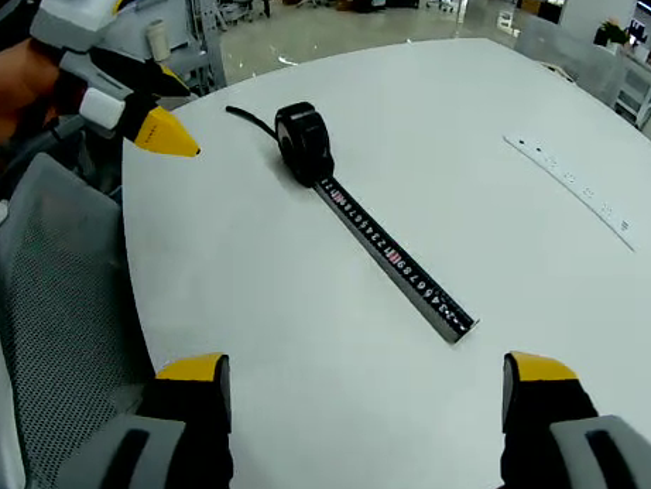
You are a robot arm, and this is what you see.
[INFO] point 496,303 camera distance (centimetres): 25.6
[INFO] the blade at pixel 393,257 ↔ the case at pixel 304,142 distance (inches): 6.1
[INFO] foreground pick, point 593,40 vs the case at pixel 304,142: case at pixel 304,142
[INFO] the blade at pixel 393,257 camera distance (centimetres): 28.4
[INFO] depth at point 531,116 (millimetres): 452
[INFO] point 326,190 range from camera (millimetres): 344
